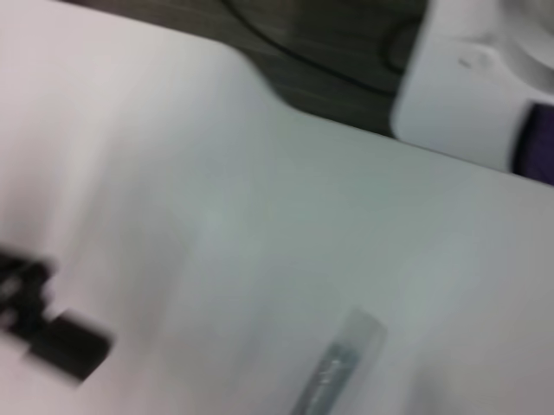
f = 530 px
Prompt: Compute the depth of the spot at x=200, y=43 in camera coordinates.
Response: The depth of the spot at x=200, y=43 is 31.2cm.

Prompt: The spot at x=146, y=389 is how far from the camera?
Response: Looking through the camera, the spot at x=146, y=389 is about 30.3cm away.

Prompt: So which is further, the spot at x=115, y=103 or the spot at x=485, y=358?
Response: Between the spot at x=115, y=103 and the spot at x=485, y=358, the one lying at greater depth is the spot at x=115, y=103.

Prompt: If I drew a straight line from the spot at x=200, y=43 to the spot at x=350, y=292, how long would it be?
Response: The estimated distance from the spot at x=350, y=292 to the spot at x=200, y=43 is 16.8cm.

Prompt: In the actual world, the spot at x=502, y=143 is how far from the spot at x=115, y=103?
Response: The actual distance between the spot at x=502, y=143 and the spot at x=115, y=103 is close to 59.2cm.

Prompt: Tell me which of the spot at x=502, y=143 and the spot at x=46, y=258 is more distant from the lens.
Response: Of the spot at x=502, y=143 and the spot at x=46, y=258, the camera is farther from the spot at x=502, y=143.

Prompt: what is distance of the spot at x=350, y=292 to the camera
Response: Along the camera's viewing axis, the spot at x=350, y=292 is 26.6cm out.

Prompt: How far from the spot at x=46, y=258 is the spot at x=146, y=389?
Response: The distance separating the spot at x=146, y=389 and the spot at x=46, y=258 is roughly 10.8cm.

